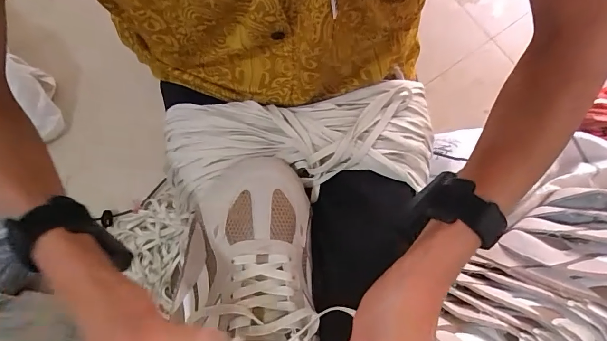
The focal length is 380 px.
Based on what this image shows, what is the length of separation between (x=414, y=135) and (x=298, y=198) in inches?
5.51

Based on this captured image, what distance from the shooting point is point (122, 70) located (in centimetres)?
87.9

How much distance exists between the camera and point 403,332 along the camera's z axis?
0.846 feet

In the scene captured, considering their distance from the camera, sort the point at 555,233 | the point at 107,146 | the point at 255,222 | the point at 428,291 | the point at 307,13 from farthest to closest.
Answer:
the point at 107,146 > the point at 555,233 > the point at 255,222 > the point at 307,13 > the point at 428,291

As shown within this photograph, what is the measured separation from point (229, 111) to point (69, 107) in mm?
607

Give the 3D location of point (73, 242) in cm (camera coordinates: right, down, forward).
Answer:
(-16.1, 5.1, 26.3)

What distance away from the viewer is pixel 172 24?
315mm

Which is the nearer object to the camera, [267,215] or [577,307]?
[267,215]

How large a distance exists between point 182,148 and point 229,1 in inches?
6.39

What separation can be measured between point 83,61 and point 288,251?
750 millimetres

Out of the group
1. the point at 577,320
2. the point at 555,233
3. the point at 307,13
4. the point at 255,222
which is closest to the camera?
the point at 307,13

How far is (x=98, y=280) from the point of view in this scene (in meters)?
0.255

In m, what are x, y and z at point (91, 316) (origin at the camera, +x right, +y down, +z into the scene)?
(-0.137, 0.095, 0.244)

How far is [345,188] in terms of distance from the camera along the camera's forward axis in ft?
1.254

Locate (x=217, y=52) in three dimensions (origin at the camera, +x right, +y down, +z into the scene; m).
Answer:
(-0.084, -0.115, 0.366)

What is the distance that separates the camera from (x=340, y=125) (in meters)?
0.380

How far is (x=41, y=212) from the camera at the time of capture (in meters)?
0.275

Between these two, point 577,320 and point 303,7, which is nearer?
point 303,7

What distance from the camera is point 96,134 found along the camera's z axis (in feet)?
2.746

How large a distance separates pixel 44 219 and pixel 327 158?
0.242 meters

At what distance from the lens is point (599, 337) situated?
0.488 metres

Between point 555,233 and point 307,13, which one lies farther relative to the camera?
point 555,233

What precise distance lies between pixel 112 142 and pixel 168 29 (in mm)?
626
